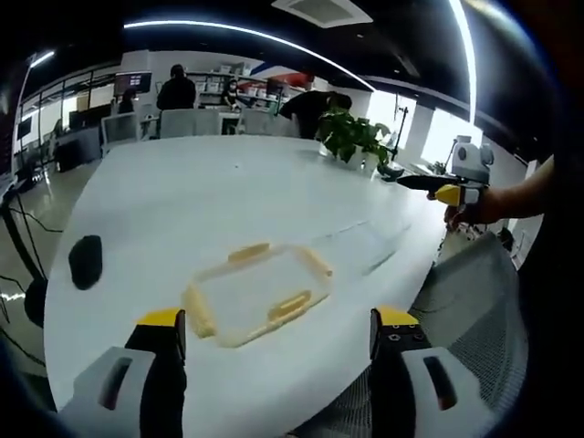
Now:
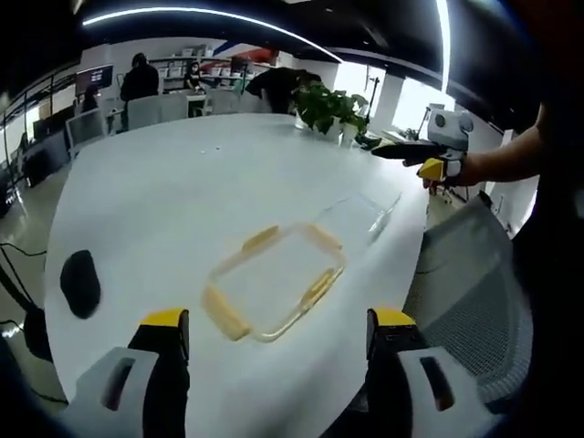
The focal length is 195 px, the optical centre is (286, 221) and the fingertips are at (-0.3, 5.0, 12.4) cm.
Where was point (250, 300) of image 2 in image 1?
[224, 307]
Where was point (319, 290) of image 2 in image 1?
[292, 310]
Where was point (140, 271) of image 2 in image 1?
[141, 263]
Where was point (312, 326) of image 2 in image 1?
[277, 342]
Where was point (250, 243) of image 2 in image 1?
[236, 255]
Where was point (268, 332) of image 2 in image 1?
[232, 338]
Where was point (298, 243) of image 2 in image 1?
[288, 263]
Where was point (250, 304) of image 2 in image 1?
[224, 310]
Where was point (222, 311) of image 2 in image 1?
[196, 311]
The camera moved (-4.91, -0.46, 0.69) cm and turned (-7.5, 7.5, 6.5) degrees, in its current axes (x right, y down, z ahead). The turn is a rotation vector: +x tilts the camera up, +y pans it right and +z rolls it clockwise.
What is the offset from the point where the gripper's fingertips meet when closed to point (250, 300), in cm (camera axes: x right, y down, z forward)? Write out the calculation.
Same point in image 1: (224, 307)
Lens distortion: noticeable, but triangulation still works here
With the camera's turn undone = (224, 307) rotated by (7.5, -7.5, -6.5) degrees = (207, 289)
Parallax in x = 207 - 250 = -43 px
Pixels from centre = 207 - 286 = -79 px
Depth = (focal length * move right - pixels from centre * move ahead) / parallax = (195 * (-4.91) - (-79) * 0.69) / (-43) = (-957.45 - (-54.51)) / (-43) = -902.94 / (-43) = 21.0 cm
Right of the camera ~ -4.2 cm
Down from the camera ~ 9.2 cm
From the fingertips = (right, down, depth) - fingertips = (-4.2, 9.2, 21.0) - (-0.3, 5.0, 12.4) = (-3.9, 4.2, 8.6) cm
If I closed now, would that point be between the fingertips? no
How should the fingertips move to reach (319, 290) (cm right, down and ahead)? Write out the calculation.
Same point in image 1: (292, 310)
Lens distortion: small
With the camera's turn undone = (292, 310) rotated by (7.5, -7.5, -6.5) degrees = (275, 281)
Parallax in x = 275 - 319 = -44 px
Pixels from centre = 275 - 286 = -11 px
Depth = (focal length * move right - pixels from centre * move ahead) / parallax = (195 * (-4.91) - (-11) * 0.69) / (-44) = (-957.45 - (-7.59)) / (-44) = -949.86 / (-44) = 21.6 cm
Right of the camera ~ 4.0 cm
Down from the camera ~ 8.1 cm
From the fingertips = (right, down, depth) - fingertips = (4.0, 8.1, 21.6) - (-0.3, 5.0, 12.4) = (4.3, 3.1, 9.2) cm
If I closed now, would that point be between the fingertips? no
